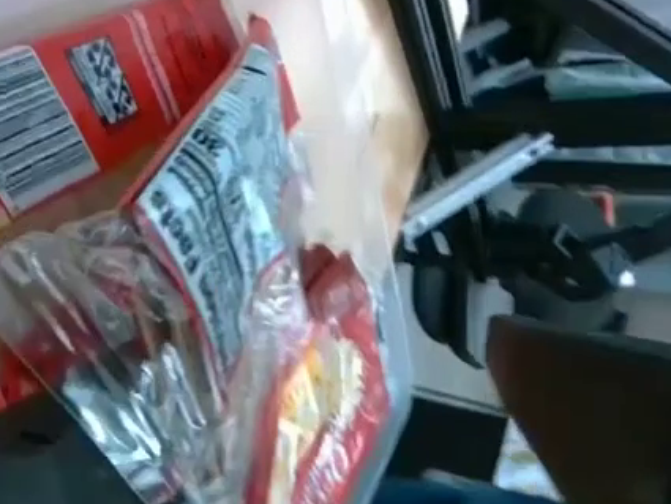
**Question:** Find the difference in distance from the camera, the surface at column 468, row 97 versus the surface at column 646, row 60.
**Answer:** Estimated 114 millimetres.

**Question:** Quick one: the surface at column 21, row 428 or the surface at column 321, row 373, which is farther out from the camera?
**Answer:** Farther: the surface at column 321, row 373

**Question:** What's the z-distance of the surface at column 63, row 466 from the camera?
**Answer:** It's roughly 59 millimetres from the lens.

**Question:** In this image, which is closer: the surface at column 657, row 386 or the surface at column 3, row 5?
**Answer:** The surface at column 657, row 386 is nearer the lens.

